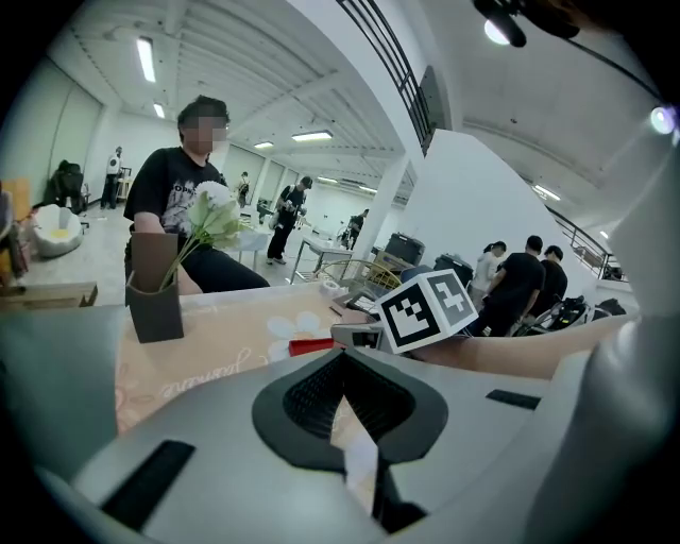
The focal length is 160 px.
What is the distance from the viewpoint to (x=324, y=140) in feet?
10.436

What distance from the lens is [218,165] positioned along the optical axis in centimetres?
336.7

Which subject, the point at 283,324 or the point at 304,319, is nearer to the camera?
the point at 283,324

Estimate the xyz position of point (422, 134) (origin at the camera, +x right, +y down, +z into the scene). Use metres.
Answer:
(1.669, -2.825, 2.500)

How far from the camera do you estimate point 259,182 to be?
14.167 ft

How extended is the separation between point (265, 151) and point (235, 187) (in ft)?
4.818

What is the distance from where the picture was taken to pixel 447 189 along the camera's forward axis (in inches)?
95.66

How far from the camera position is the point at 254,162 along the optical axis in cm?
407.6

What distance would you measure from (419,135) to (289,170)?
12.913 feet

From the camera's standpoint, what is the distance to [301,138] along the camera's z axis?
8.906ft

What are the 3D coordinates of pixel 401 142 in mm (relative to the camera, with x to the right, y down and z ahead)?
(896, -1929, 1950)

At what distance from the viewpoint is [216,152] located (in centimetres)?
313.2

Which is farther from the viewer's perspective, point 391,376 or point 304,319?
point 304,319

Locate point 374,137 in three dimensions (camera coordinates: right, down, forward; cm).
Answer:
(61.4, -248.1, 243.9)

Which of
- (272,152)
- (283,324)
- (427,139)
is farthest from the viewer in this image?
(272,152)

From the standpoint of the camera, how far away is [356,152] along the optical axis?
3.134 metres

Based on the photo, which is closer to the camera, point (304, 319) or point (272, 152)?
point (304, 319)

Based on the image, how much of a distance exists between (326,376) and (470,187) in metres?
3.509

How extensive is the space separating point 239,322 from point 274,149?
18.368 ft

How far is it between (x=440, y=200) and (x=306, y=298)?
3110mm

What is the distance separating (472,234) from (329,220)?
4.150 m

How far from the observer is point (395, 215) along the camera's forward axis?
4.110m

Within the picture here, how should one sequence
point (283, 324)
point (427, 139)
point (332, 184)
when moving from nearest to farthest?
1. point (283, 324)
2. point (427, 139)
3. point (332, 184)
